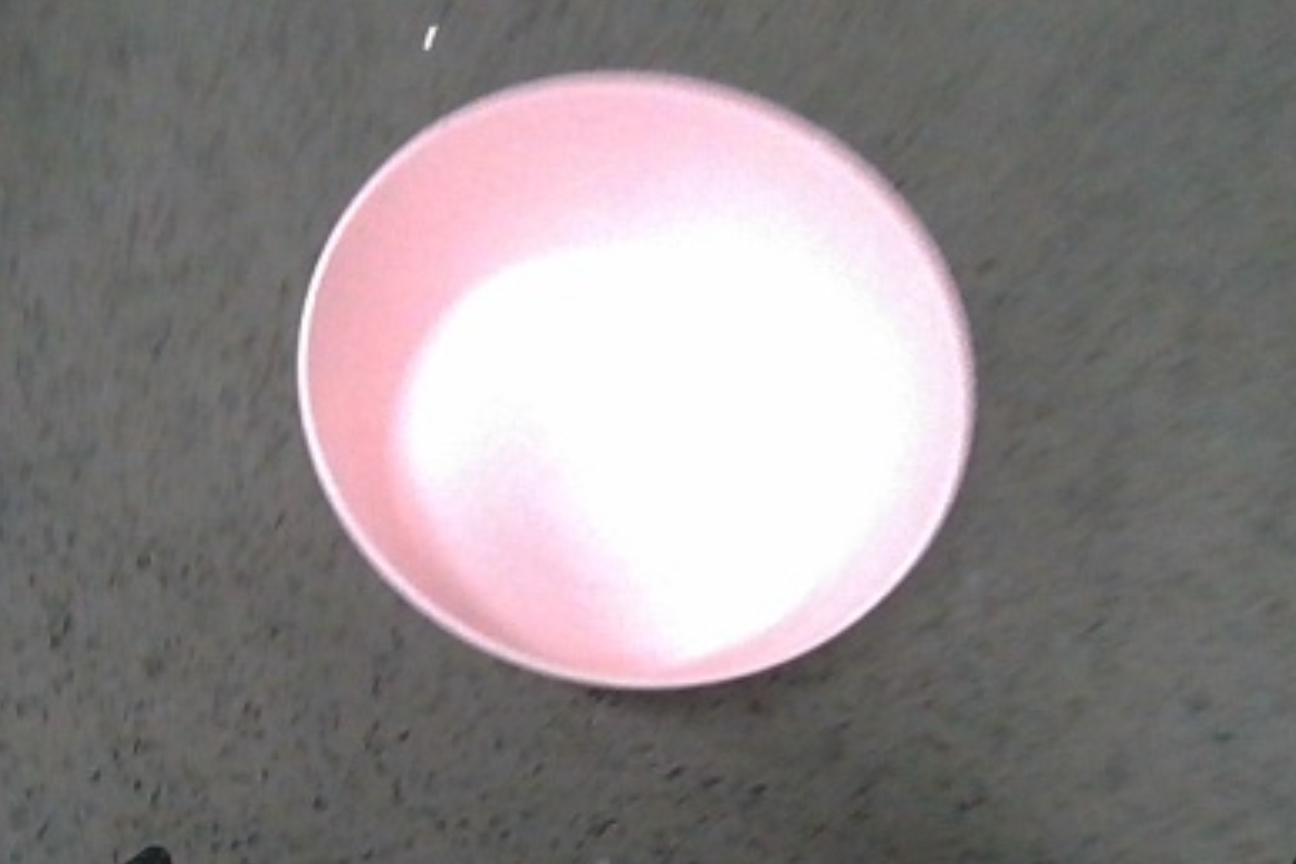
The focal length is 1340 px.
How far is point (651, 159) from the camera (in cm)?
27.2
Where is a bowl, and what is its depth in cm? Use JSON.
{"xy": [641, 380], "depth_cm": 29.0}
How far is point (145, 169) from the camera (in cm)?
29.5
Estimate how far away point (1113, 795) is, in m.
0.270
